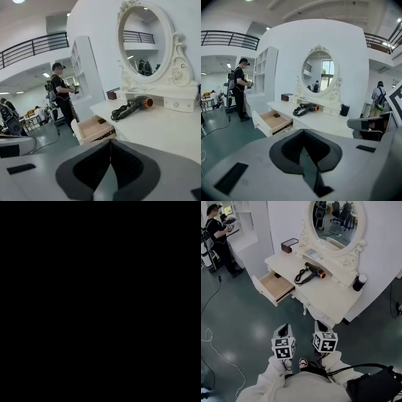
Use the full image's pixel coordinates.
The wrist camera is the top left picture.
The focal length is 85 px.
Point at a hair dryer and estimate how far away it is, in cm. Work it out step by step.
Position in the image: (137, 103)
Edges: (111, 115), (151, 98)
Apparent size = sqrt((151 - 111)^2 + (115 - 98)^2) = 43 px
Real size ≈ 25.9 cm
Depth = focal length * real size / apparent size = 85 * 25.9 / 43 = 51.2 cm
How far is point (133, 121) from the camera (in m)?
0.438
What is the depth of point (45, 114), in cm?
306.0
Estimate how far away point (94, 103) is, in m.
1.507
